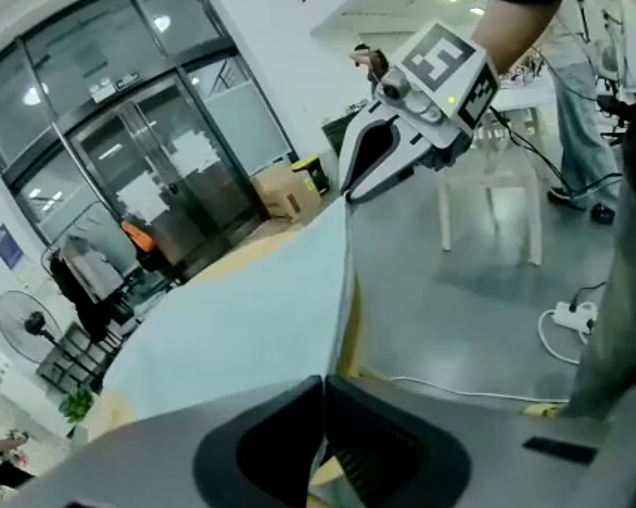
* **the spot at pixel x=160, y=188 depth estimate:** 8.2 feet
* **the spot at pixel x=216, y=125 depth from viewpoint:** 9.0 feet
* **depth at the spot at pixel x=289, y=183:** 8.6 feet
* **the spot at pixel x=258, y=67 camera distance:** 8.7 feet
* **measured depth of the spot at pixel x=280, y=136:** 10.9 feet
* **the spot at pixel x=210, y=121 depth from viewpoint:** 8.7 feet
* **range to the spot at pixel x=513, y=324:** 2.4 feet
